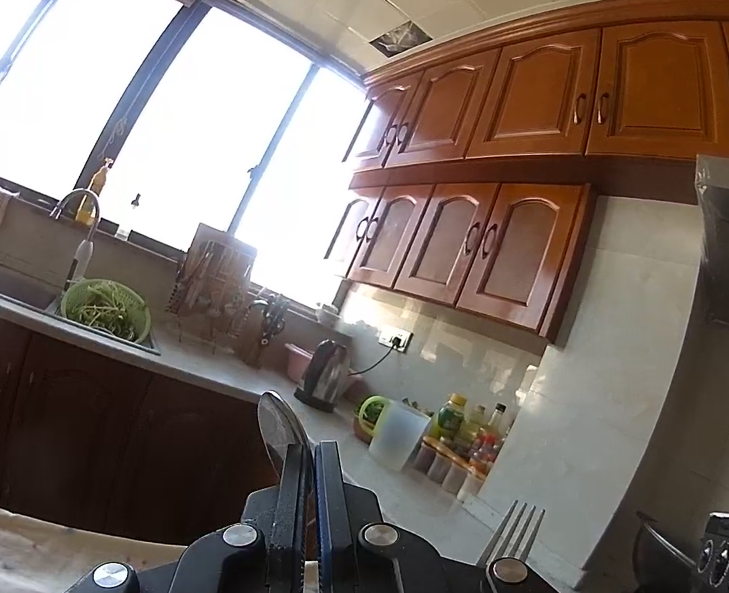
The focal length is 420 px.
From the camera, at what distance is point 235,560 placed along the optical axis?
6.7cm

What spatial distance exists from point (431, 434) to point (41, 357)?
1.158m

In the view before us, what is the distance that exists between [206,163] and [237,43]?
645 mm

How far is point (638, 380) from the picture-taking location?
2.466 feet

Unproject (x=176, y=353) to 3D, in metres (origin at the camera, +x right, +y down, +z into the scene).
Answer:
(-0.571, 0.168, 1.184)

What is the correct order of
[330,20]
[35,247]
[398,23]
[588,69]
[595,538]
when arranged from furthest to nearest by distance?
[330,20] > [398,23] > [35,247] > [588,69] > [595,538]

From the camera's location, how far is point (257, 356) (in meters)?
1.558

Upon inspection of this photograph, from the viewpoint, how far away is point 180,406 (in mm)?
1057

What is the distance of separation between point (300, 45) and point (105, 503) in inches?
82.84

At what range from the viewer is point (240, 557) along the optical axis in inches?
2.69

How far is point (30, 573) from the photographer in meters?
0.231

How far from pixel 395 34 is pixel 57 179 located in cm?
153.5

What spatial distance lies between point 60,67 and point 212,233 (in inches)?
42.85

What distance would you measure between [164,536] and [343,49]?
2189 millimetres

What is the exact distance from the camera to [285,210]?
1.951 meters

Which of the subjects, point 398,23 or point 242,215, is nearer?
point 398,23

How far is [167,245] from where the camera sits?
1598 mm

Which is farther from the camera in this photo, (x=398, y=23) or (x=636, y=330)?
(x=398, y=23)

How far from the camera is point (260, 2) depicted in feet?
5.232

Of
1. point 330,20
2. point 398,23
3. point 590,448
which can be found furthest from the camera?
point 330,20

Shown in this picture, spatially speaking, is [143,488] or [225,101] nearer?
[143,488]

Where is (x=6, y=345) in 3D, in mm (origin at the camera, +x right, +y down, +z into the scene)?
(-887, 94, 763)

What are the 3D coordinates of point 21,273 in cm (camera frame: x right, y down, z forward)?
(-121.8, -12.5, 114.1)
